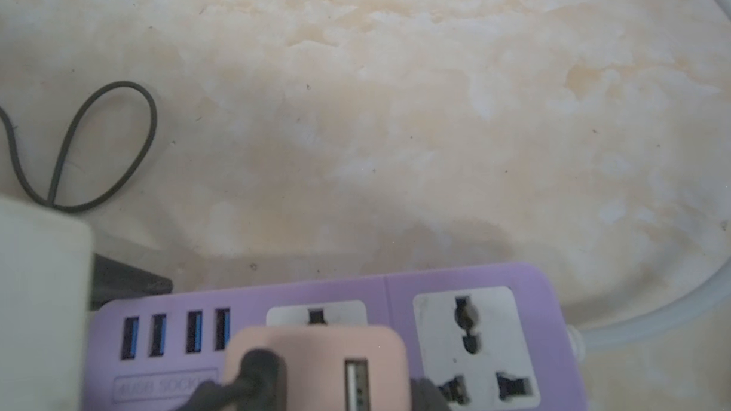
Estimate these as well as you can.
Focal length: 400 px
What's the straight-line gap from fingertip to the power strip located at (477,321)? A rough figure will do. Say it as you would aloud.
Five centimetres
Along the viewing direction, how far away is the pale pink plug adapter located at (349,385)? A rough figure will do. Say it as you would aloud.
Seven centimetres
